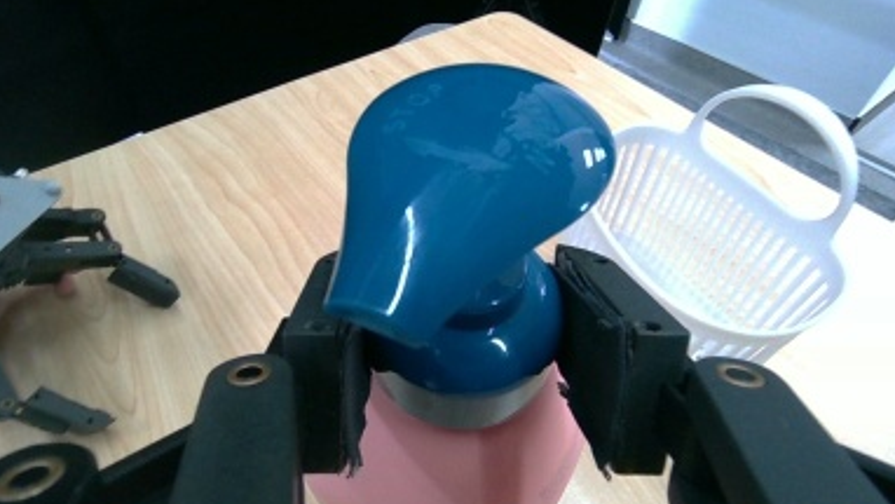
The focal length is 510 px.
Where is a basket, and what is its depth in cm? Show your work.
Position in the image: (736, 263)
Endpoints: (642, 127), (834, 299)
Span in pixels = sqrt((834 - 642)^2 + (299 - 127)^2) = 258 px
Physical span ≈ 12.9 cm
Distance = focal length * physical span / span in pixels = 510 * 12.9 / 258 = 25.5 cm
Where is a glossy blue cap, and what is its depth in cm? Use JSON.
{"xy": [481, 148], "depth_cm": 6.2}
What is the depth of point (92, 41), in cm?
105.1
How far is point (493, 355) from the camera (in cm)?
7.8
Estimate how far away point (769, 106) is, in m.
1.481
